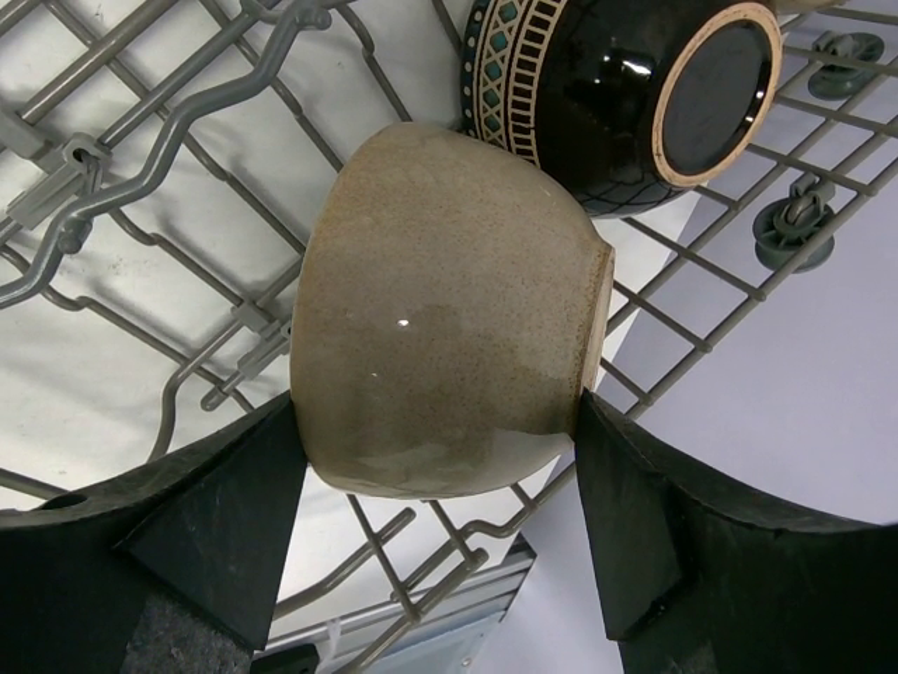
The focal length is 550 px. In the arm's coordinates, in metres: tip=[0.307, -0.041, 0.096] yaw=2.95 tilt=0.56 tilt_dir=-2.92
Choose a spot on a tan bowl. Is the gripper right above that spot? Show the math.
Tan bowl: at (451, 316)
Going straight down, the gripper lands at: (440, 402)
Gap right in the image ≈ -0.001 m
Gap up in the image ≈ 0.035 m
Image right, in the arm's axes = (cos(yaw), sin(yaw)) = (cos(2.95), sin(2.95)) = (-0.982, 0.190)
Image up, in the arm's axes = (-sin(yaw), cos(yaw)) = (-0.190, -0.982)
Move = gap right × image right + gap up × image up = -0.001 × (-0.982, 0.190) + 0.035 × (-0.190, -0.982) = (-0.006, -0.035) m
Target = tip + move = (0.307, -0.041) + (-0.006, -0.035) = (0.301, -0.076) m
Distance to move = √((-0.006)² + (-0.035)²) = 0.036 m
Lined up (within 0.02 m)? 0.036 ≥ 0.02, so no
